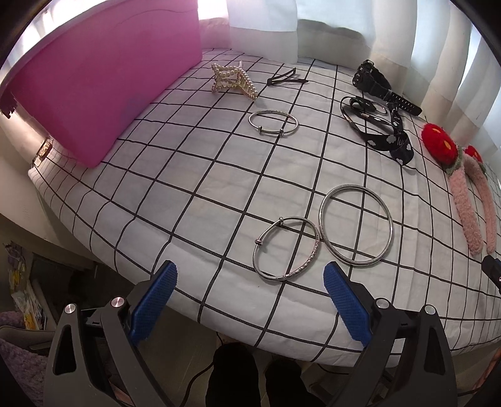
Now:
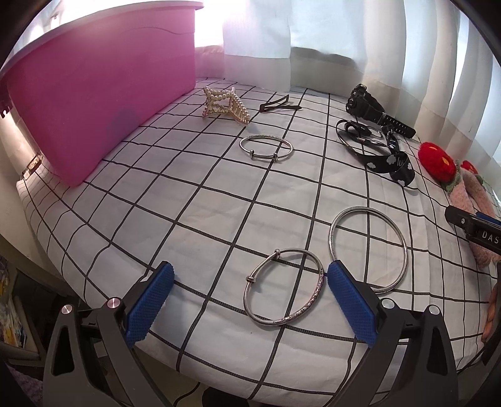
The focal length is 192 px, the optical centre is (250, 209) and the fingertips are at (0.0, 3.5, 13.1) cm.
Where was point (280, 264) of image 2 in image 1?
[283, 229]
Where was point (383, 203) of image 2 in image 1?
[379, 179]
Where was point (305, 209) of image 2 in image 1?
[306, 182]
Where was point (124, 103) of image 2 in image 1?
[133, 84]
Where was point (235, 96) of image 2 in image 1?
[242, 72]
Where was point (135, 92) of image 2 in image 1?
[143, 72]
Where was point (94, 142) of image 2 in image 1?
[108, 124]
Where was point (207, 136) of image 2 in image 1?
[217, 111]
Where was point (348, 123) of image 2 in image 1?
[352, 99]
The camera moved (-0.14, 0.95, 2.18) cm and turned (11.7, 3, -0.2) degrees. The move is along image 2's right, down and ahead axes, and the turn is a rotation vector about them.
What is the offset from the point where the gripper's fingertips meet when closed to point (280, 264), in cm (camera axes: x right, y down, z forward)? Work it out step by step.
Same point in image 1: (283, 229)
Lens distortion: small
Without the rotation = (283, 229) rotated by (-11.7, -3, 0.2) degrees = (274, 270)
Parallax in x = 274 − 280 = -6 px, too small to triangulate
Estimated depth ≈ 11.6 cm
Right of the camera = (x − centre x) × depth ÷ focal length = (280 − 250) × 11.6 ÷ 192 = 1.8 cm
Down from the camera = (y − centre y) × depth ÷ focal length = (264 − 209) × 11.6 ÷ 192 = 3.3 cm
From the fingertips = (right, down, depth) − fingertips = (1.8, 3.3, 11.6) − (0.0, 3.5, 13.1) = (1.8, -0.2, -1.5) cm
Would closing now pinch that exact spot? yes
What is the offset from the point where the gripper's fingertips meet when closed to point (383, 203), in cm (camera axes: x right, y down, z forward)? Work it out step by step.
Same point in image 1: (379, 179)
Lens distortion: noticeable, but triangulation still works here
Without the rotation = (379, 179) rotated by (-11.7, -3, 0.2) degrees = (364, 219)
Parallax in x = 364 − 383 = -19 px
Pixels from centre = 364 − 250 = 114 px
Depth = (focal length × move right − pixels from centre × move ahead) ÷ parallax = (192 × (-0.14) − 114 × 2.18) ÷ (-19) = (-26.88 − 248.52) ÷ (-19) = -275.4 ÷ (-19) = 14.5 cm
Right of the camera ≈ 12.1 cm
Down from the camera ≈ -0.6 cm
From the fingertips = (right, down, depth) − fingertips = (12.1, -0.6, 14.5) − (0.0, 3.5, 13.1) = (12.1, -4.1, 1.4) cm
Would closing now pinch that exact spot? no
